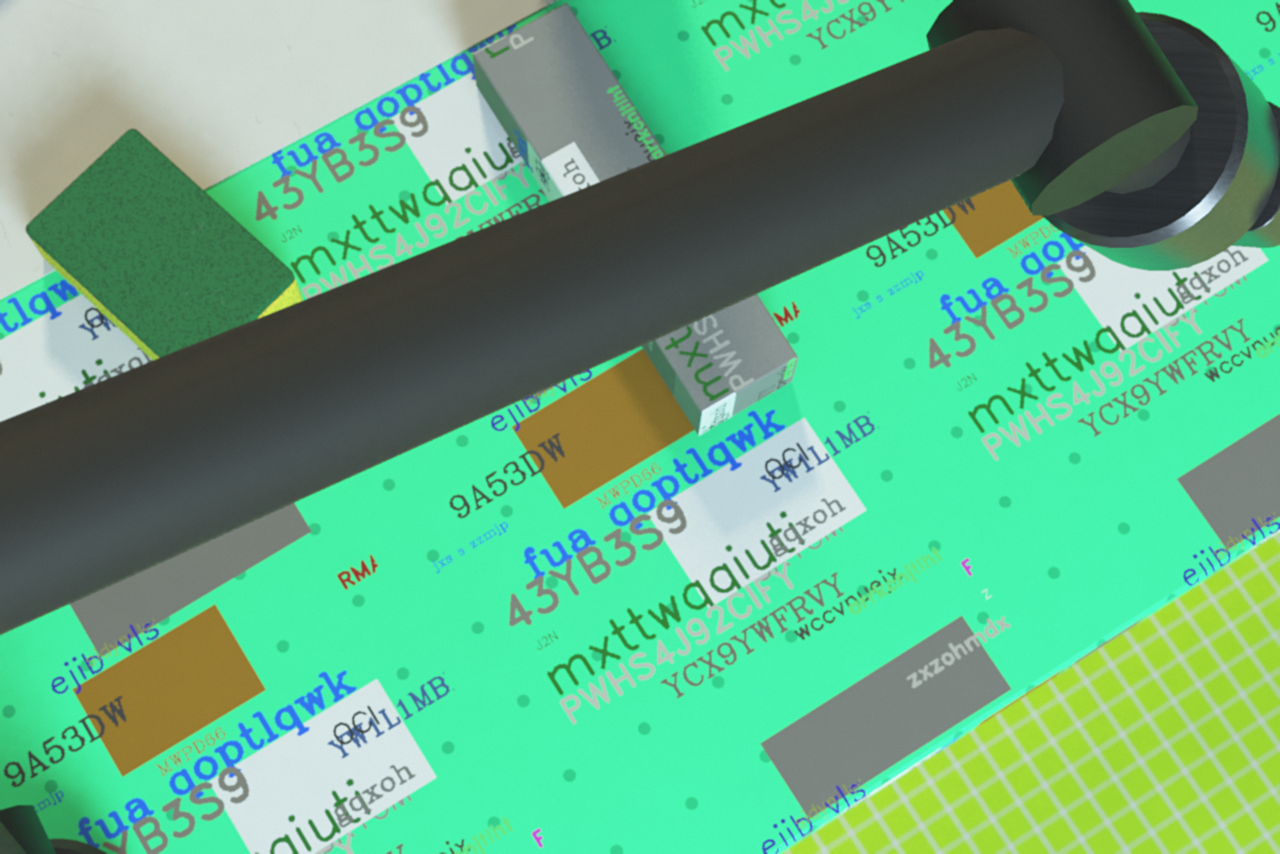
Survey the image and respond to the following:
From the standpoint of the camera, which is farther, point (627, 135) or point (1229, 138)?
point (627, 135)

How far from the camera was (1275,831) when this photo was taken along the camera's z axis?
171.1cm

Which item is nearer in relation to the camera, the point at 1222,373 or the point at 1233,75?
the point at 1233,75

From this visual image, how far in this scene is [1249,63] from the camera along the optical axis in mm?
1074

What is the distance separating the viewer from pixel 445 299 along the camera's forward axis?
53.6 cm

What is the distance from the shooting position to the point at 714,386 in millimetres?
990

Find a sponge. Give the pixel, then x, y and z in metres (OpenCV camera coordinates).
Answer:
[158, 251], at (-0.205, -0.075, 1.003)

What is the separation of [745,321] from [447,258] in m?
0.461

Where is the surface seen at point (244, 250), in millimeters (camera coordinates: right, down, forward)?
(-168, -75, 1004)

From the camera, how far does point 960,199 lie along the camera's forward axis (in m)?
0.634

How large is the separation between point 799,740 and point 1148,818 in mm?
800

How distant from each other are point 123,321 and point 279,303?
0.216ft

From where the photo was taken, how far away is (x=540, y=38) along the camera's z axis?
3.386 feet

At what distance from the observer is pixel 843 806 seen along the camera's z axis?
980mm

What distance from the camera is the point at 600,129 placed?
1021 millimetres

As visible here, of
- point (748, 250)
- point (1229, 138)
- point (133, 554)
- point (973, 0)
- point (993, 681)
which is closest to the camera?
point (133, 554)

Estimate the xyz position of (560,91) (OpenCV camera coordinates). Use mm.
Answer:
(-35, -146, 1025)

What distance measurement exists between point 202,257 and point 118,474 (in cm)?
52.5
